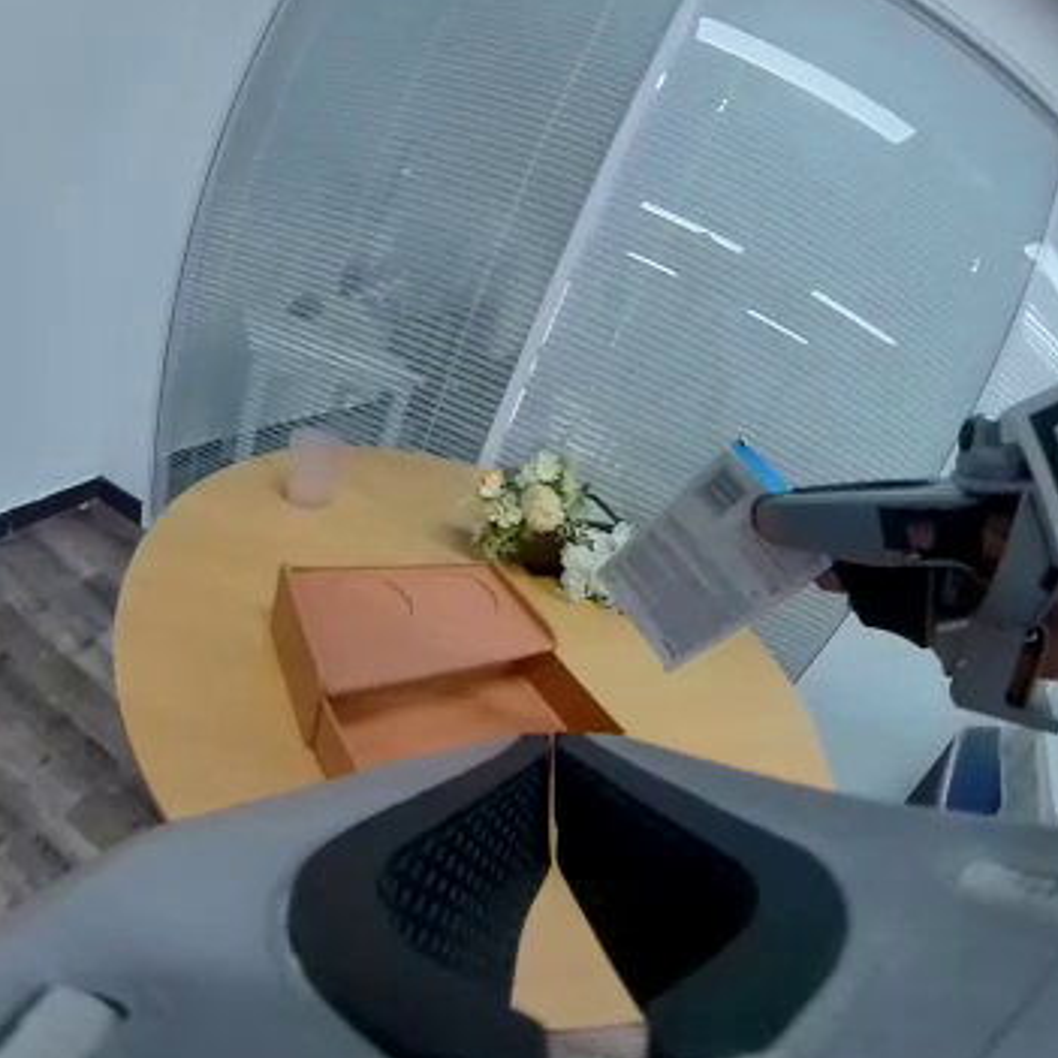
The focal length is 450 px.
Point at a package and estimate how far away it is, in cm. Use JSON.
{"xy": [697, 574], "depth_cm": 26.4}
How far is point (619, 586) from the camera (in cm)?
30.4
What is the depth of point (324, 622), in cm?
35.2
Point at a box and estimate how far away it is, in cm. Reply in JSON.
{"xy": [402, 661], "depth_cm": 36.2}
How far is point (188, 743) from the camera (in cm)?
26.2
